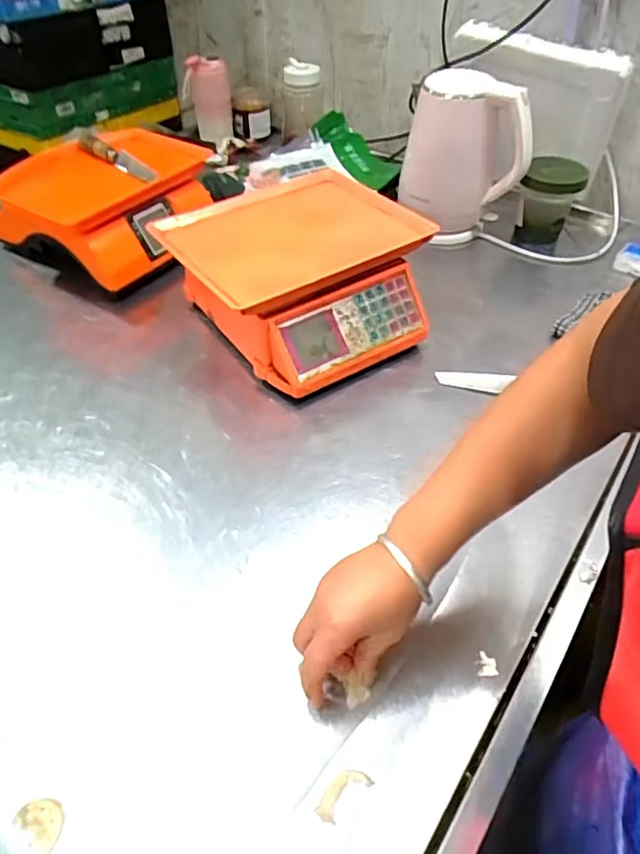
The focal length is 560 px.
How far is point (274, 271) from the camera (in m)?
0.666
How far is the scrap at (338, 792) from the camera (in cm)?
38.9
